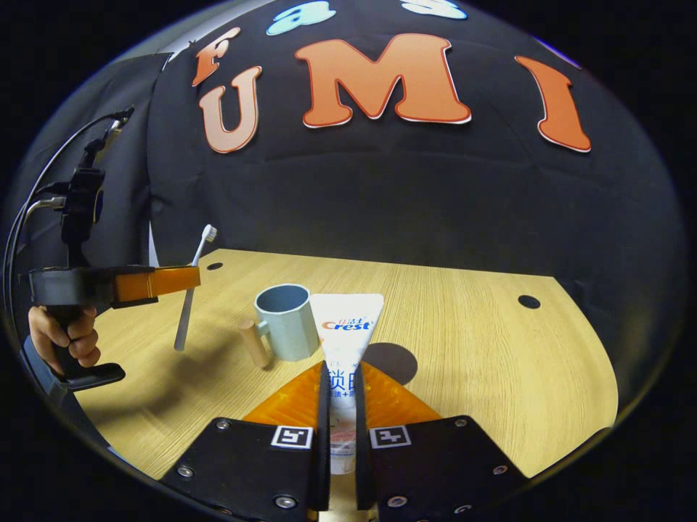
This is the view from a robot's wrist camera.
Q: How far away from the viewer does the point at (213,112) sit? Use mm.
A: 542 mm
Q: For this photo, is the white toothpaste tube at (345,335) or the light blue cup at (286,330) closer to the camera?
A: the white toothpaste tube
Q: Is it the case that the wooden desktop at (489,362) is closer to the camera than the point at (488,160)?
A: yes
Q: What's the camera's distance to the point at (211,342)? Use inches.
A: 14.1 in
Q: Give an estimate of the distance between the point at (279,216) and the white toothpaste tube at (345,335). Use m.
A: 0.635 m
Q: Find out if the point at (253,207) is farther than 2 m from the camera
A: no
